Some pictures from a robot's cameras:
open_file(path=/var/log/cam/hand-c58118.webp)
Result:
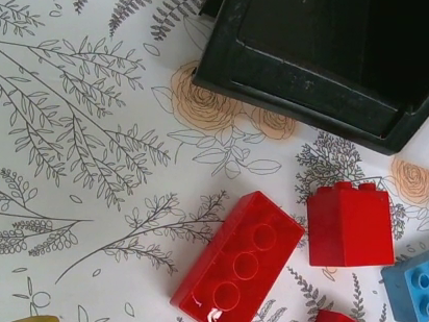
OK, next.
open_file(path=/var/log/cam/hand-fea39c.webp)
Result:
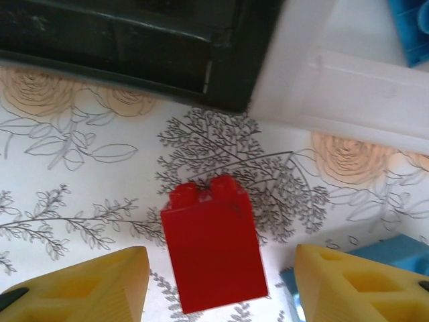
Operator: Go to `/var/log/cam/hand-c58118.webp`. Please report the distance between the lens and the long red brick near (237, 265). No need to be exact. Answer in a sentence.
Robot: The long red brick near (237, 265) is at a depth of 0.18 metres.
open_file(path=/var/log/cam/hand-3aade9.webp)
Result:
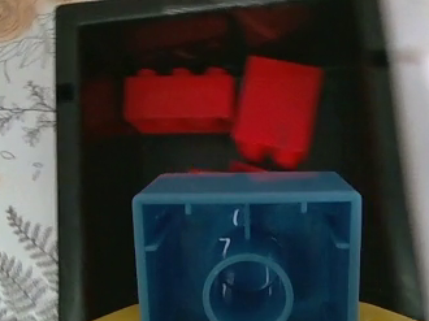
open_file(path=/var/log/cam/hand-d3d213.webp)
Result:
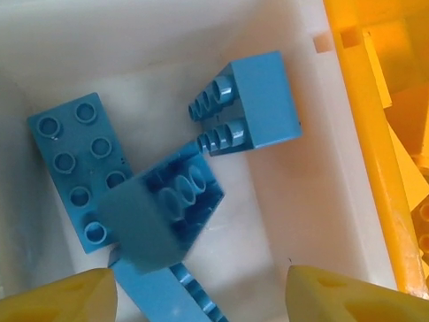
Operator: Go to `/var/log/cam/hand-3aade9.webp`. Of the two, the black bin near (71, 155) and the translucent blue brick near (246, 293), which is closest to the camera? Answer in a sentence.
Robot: From the camera's viewpoint, the closer of the black bin near (71, 155) and the translucent blue brick near (246, 293) is the translucent blue brick.
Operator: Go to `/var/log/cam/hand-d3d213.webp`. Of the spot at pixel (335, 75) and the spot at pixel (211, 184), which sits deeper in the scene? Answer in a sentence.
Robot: When the spot at pixel (335, 75) and the spot at pixel (211, 184) are compared by camera distance, the farther is the spot at pixel (211, 184).
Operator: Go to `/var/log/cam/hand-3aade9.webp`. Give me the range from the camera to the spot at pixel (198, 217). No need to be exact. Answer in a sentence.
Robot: Along the camera's viewing axis, the spot at pixel (198, 217) is 0.08 metres out.
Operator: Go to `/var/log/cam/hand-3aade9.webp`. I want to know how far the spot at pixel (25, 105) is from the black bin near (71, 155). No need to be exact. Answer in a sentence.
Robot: The black bin near (71, 155) lies at a distance from the spot at pixel (25, 105) of about 0.11 metres.
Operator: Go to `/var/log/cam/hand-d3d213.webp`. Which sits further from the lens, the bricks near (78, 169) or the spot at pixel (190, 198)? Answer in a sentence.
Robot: Between the spot at pixel (190, 198) and the bricks near (78, 169), the one lying at greater depth is the bricks near (78, 169).
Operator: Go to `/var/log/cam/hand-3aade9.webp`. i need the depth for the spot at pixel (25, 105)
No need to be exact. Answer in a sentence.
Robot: The camera's distance to the spot at pixel (25, 105) comes out to 0.27 metres.
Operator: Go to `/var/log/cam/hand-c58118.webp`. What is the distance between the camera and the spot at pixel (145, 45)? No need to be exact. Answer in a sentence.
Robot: Along the camera's viewing axis, the spot at pixel (145, 45) is 0.21 metres out.
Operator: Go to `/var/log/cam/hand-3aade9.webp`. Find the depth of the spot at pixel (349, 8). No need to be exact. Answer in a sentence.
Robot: From the lens, the spot at pixel (349, 8) is about 0.18 metres away.
